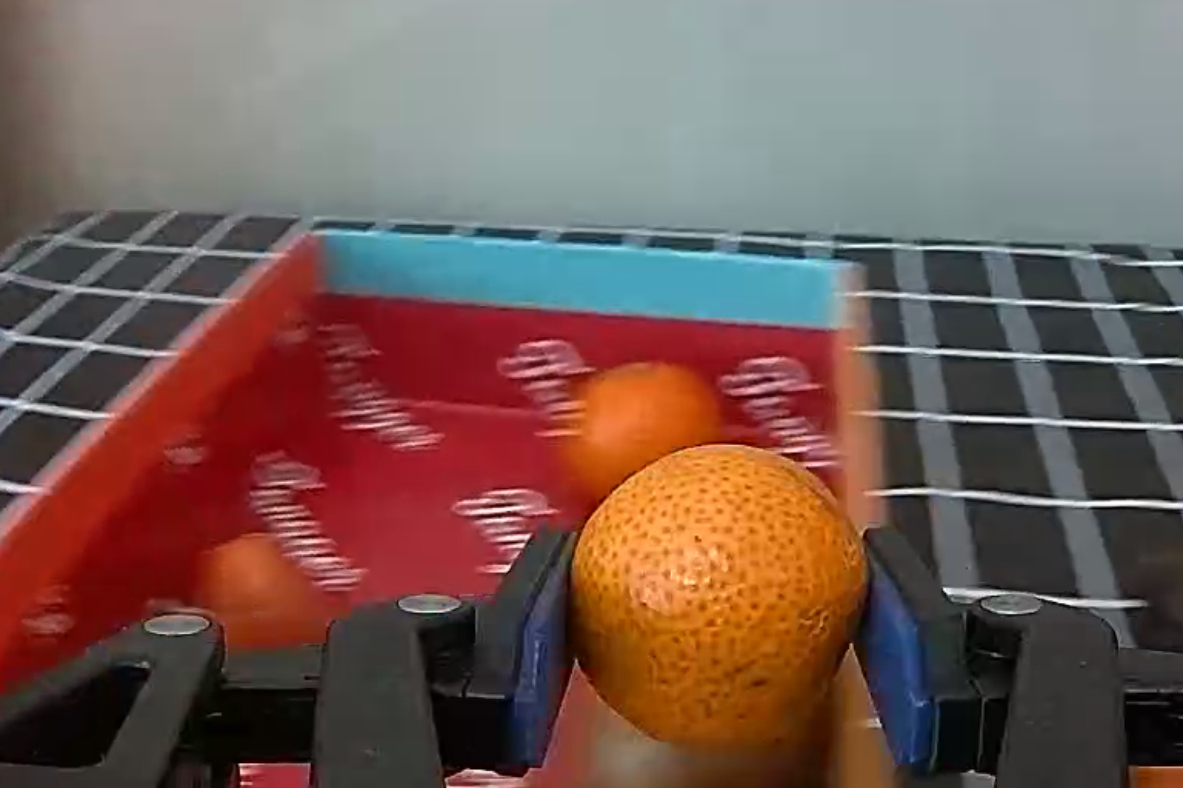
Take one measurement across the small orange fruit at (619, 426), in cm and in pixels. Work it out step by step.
Real span ≈ 4.4 cm
Endpoints: (563, 455), (707, 382)
Span in pixels = sqrt((707 - 563)^2 + (455 - 382)^2) = 161 px
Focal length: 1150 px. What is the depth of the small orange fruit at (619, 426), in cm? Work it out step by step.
Distance from the camera = focal length * real span / span in pixels = 1150 * 4.4 / 161 = 31.4 cm
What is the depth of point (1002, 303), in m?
0.452
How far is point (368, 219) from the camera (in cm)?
56.8
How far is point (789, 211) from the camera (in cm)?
55.1
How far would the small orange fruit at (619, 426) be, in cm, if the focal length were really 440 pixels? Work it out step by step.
Distance from the camera = focal length * real span / span in pixels = 440 * 4.4 / 161 = 12.0 cm
